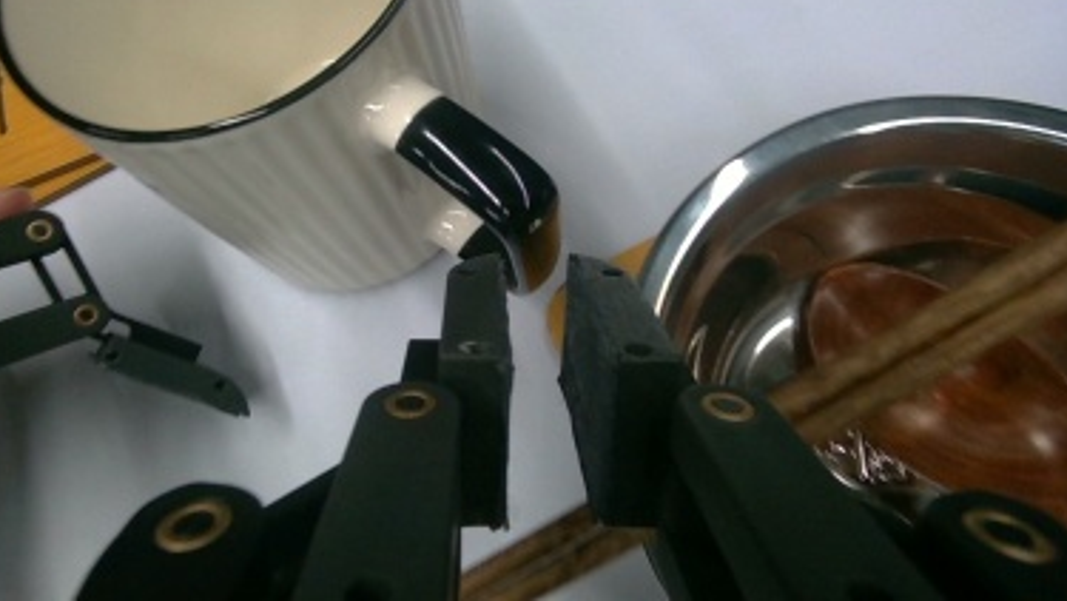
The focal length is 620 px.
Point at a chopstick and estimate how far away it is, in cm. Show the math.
Position in the image: (1020, 294)
Opposite edges: (922, 310), (954, 366)
Size in the image = √((954 − 922)² + (366 − 310)²) = 64 px
Real size ≈ 1.1 cm
Depth = focal length × real size / size in the image = 620 × 1.1 / 64 = 10.7 cm
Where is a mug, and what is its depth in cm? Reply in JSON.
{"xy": [234, 44], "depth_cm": 9.0}
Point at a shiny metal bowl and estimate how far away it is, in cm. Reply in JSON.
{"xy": [906, 183], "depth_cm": 14.3}
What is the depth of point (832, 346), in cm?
15.4
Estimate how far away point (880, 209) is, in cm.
14.8
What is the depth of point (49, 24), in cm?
11.7
